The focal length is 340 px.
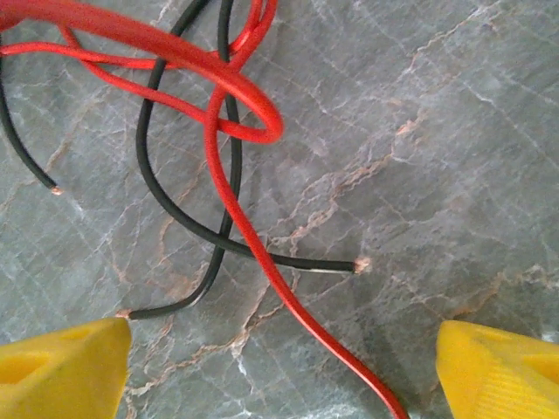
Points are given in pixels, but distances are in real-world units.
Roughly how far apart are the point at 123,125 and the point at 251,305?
7.7 centimetres

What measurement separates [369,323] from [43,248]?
0.408 ft

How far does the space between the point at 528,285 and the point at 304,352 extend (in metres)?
0.063

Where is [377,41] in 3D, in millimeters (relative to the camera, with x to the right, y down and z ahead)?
(27, -47, 96)

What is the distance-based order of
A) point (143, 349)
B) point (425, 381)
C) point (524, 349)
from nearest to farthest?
point (524, 349), point (425, 381), point (143, 349)

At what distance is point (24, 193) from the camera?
0.440 feet

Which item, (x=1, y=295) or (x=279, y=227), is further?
(x=1, y=295)

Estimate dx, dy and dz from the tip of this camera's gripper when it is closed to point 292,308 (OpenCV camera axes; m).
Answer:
(0.002, -0.006, 0.005)

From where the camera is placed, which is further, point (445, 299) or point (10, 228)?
point (10, 228)

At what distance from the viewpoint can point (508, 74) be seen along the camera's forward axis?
0.087 m

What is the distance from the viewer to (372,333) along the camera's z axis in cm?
9.7

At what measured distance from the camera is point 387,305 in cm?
9.6

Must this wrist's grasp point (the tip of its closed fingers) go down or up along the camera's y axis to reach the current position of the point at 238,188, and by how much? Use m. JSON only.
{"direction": "up", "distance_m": 0.041}

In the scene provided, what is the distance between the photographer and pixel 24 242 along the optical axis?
13.4 centimetres

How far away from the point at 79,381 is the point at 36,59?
123mm

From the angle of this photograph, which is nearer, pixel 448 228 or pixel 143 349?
pixel 448 228

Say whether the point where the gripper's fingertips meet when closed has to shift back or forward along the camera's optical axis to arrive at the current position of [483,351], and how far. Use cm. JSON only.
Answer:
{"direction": "back", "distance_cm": 2.1}

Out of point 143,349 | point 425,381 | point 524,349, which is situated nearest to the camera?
point 524,349

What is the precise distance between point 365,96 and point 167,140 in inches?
2.59

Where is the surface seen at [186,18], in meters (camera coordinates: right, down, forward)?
(-0.032, -0.062, 0.111)

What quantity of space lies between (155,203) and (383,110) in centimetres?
7.9

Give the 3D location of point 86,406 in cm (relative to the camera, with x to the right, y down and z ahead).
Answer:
(-4.2, 4.3, 7.2)

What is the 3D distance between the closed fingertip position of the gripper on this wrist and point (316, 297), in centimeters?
1.5

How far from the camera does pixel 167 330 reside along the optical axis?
0.117 metres

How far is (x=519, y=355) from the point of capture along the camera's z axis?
0.230ft

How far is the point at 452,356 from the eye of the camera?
0.276 ft

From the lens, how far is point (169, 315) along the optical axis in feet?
0.382
